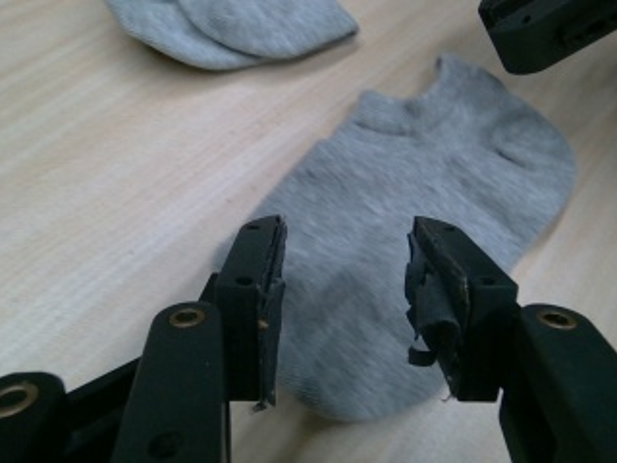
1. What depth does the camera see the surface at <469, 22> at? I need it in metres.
0.205m.
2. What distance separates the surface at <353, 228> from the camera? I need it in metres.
0.142m.
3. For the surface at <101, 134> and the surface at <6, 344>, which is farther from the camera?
The surface at <101, 134>.
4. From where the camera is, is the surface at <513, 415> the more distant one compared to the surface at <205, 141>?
No.
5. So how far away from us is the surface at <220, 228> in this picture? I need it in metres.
0.135m.
